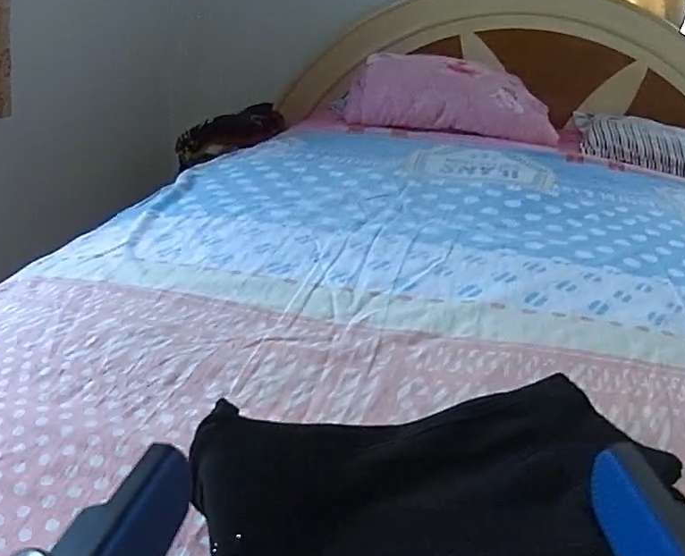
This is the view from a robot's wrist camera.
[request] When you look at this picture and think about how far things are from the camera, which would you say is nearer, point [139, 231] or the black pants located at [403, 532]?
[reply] black pants located at [403, 532]
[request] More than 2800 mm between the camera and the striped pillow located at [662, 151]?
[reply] nope
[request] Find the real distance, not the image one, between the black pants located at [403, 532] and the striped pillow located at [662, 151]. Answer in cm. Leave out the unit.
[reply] 158.0
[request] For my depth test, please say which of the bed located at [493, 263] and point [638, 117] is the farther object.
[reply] point [638, 117]
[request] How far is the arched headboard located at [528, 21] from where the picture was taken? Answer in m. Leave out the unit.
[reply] 1.667
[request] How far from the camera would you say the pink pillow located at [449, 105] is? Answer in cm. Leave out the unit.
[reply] 144.3
